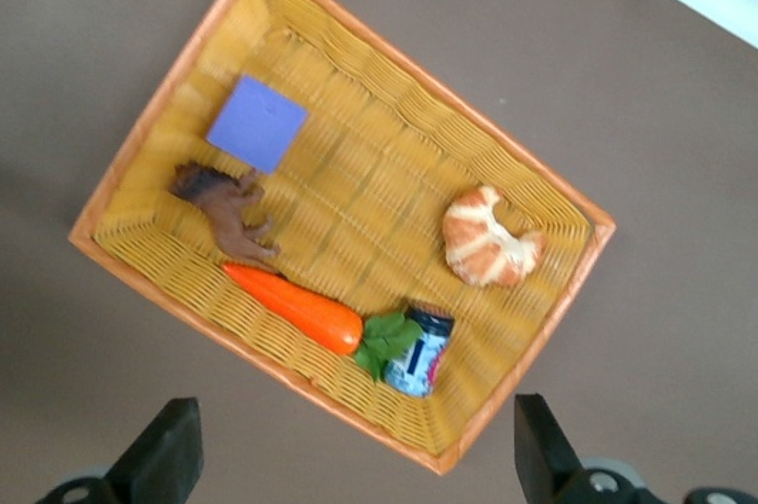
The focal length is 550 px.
Prompt: Tell me if the yellow wicker tray would slide into a 60 cm opening without touching the sides. Return a boolean.
Response: True

Prompt: What's the grasp width for the carrot?
Response: Roughly 3.2 cm.

Prompt: What is the real-world size of the carrot at its longest?
Response: Roughly 14.2 cm.

Prompt: The carrot — depth?
Response: Roughly 50.2 cm.

Prompt: Find the depth of the yellow wicker tray.
Response: Roughly 52.3 cm.

